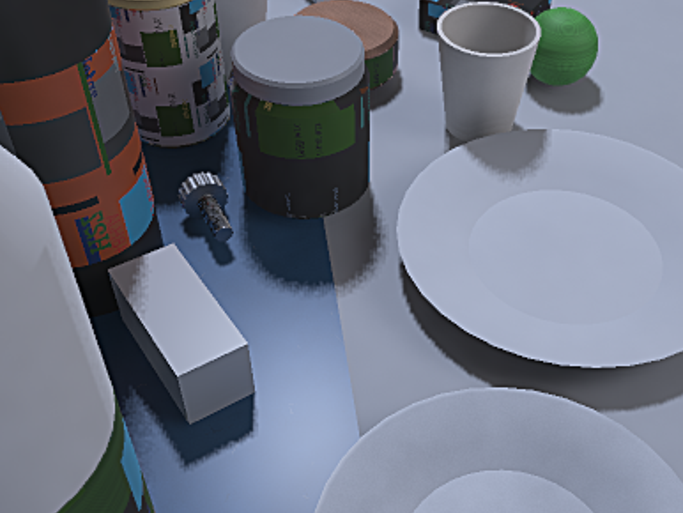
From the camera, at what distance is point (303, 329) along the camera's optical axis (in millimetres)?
511

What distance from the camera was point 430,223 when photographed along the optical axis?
557mm

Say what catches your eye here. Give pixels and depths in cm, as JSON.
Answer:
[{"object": "plate", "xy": [572, 248], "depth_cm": 55.2}, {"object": "ball", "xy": [563, 46], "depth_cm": 64.6}, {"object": "cup", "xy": [483, 78], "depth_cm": 59.0}]

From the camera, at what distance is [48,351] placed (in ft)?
0.759

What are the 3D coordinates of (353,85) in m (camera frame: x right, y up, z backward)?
(0.008, 0.098, -0.526)

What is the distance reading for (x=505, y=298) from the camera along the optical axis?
0.523 meters

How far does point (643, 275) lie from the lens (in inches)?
21.02

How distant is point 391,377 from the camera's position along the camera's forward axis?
0.488 metres

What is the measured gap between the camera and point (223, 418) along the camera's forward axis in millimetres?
469

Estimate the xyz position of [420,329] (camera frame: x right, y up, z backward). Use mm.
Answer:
(46, -42, -512)

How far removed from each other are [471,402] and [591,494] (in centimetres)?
7.4

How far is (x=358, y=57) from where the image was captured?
52.6 cm

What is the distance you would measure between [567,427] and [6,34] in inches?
12.35
